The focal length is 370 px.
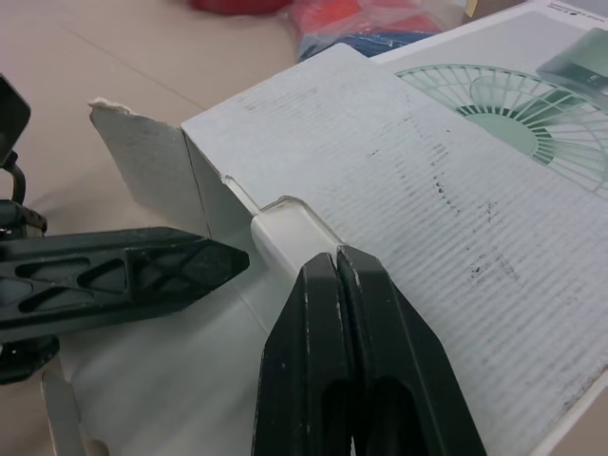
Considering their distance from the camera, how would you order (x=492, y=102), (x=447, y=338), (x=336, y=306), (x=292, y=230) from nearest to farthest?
(x=336, y=306)
(x=447, y=338)
(x=292, y=230)
(x=492, y=102)

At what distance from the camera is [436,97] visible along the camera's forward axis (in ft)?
0.508

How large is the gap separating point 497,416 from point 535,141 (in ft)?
0.337

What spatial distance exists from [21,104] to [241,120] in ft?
0.314

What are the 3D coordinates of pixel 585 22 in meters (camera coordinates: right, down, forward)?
(0.154, -0.113, 0.202)

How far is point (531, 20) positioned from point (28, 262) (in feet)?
0.854

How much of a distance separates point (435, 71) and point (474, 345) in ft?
0.425

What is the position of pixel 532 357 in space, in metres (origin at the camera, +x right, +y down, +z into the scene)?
(0.053, 0.030, 0.086)

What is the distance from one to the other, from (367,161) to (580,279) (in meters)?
0.071

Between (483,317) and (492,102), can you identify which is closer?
(483,317)

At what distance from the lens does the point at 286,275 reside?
109mm

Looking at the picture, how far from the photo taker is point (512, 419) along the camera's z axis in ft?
0.257

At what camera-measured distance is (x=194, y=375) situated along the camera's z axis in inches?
6.11

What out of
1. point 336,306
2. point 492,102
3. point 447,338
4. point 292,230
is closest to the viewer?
point 336,306

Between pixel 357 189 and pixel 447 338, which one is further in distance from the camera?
pixel 357 189

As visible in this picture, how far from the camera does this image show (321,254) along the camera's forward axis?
0.098 meters

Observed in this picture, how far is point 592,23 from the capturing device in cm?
20.1

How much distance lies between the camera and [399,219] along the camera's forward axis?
113mm

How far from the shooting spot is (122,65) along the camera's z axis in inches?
13.78

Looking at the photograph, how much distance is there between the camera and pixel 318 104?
149 mm

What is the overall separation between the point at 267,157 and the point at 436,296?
7.3cm

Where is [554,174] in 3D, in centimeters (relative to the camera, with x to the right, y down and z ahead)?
(8.4, -1.8, 12.3)

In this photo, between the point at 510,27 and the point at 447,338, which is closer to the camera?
the point at 447,338
